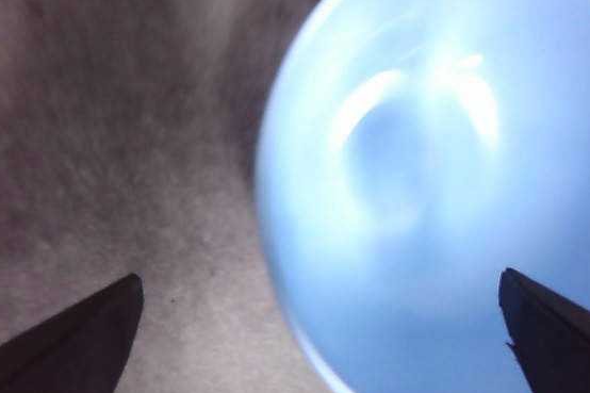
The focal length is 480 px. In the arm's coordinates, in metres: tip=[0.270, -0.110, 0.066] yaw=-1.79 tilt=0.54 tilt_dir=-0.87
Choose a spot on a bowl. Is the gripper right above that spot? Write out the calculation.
Bowl: pixel (455, 179)
Going straight down, the gripper lands at: (306, 275)
Gap right in the image: about 0.066 m
Gap up in the image: about 0.029 m
Image right, in the arm's axes = (cos(yaw), sin(yaw)) = (cos(-1.79), sin(-1.79)) = (-0.217, -0.976)
Image up, in the arm's axes = (-sin(yaw), cos(yaw)) = (0.976, -0.217)
Move = gap right * image right + gap up * image up = 0.066 * (-0.217, -0.976) + 0.029 * (0.976, -0.217) = (0.014, -0.071) m
New position = tip + move = (0.270, -0.110) + (0.014, -0.071) = (0.284, -0.181) m
Distance to move = sqrt(0.014^2 + (-0.071)^2) = 0.072 m
Lined up (within 0.02 m)? 0.072 >= 0.02, so no
